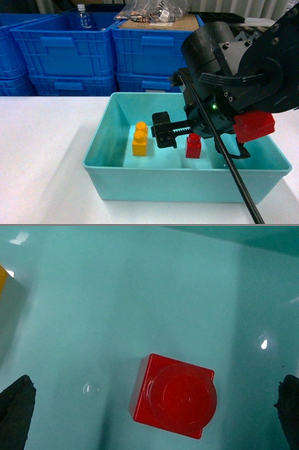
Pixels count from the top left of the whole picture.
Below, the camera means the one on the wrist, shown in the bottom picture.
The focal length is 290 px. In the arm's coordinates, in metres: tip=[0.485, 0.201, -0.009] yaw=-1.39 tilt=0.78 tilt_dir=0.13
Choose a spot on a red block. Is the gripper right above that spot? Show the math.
Red block: at (176, 395)
Spot straight below the gripper: (145, 379)
Error right in the picture ≈ 0.011 m
Error up in the picture ≈ -0.006 m
Picture right, in the arm's axes = (cos(yaw), sin(yaw)) = (cos(-1.39), sin(-1.39)) = (0.180, -0.984)
Picture up, in the arm's axes = (-sin(yaw), cos(yaw)) = (0.984, 0.180)
Move = error right × picture right + error up × picture up = 0.011 × (0.180, -0.984) + (-0.006) × (0.984, 0.180) = (-0.004, -0.012) m
Goal = tip + move = (0.485, 0.201) + (-0.004, -0.012) = (0.481, 0.189) m
Distance to move = √((-0.004)² + (-0.012)²) = 0.013 m
Lined up (within 0.02 m)? 0.013 < 0.02, so yes
